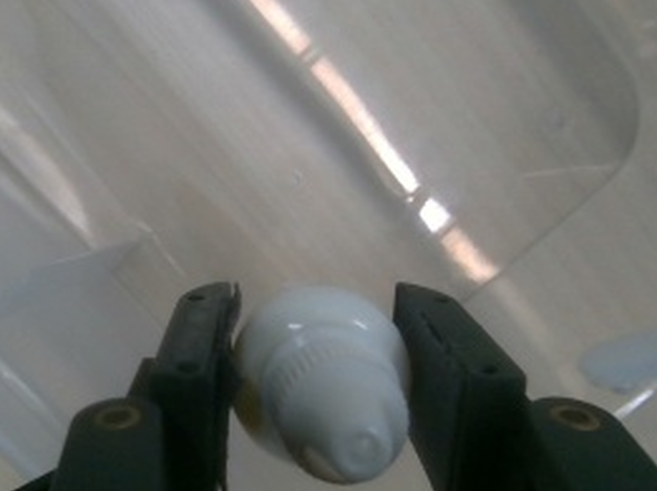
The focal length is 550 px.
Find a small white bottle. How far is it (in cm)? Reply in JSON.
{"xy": [323, 363], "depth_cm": 7.9}
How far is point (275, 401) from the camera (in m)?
0.08
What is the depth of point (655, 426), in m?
0.21
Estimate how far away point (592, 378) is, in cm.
20.9
